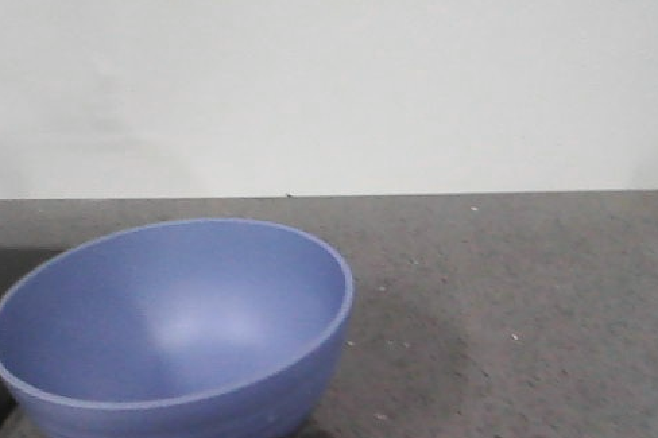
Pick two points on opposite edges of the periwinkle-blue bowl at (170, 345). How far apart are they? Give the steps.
True size ≈ 12.4 cm
Edge pixels: (12, 392), (350, 307)
Size in the image = √((350 - 12)² + (392 - 307)²) = 349 px
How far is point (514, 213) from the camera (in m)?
0.488
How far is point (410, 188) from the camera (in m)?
0.547
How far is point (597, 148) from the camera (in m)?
0.520
